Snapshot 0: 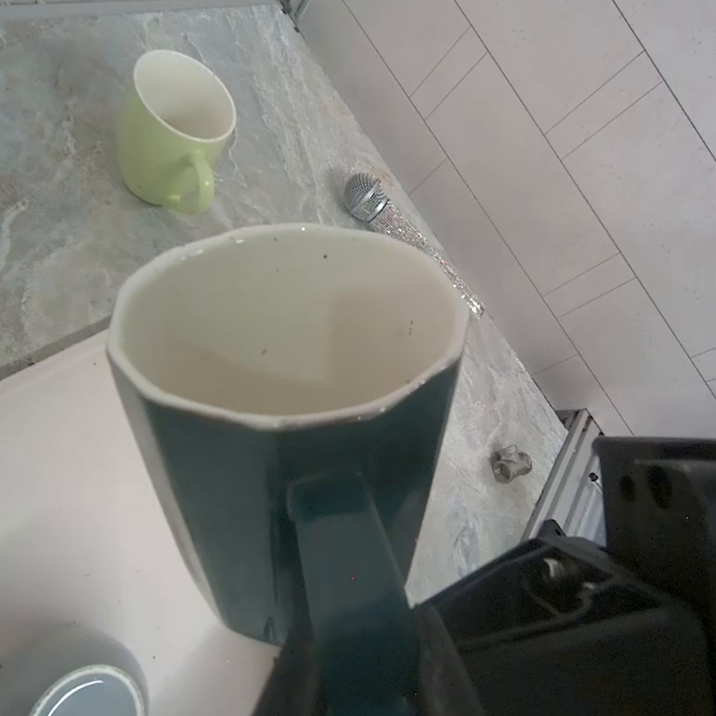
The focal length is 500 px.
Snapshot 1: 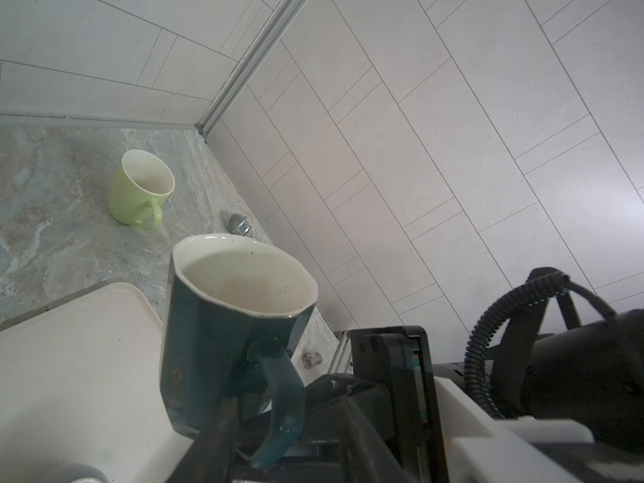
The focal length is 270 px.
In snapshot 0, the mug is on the left.
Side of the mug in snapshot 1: left.
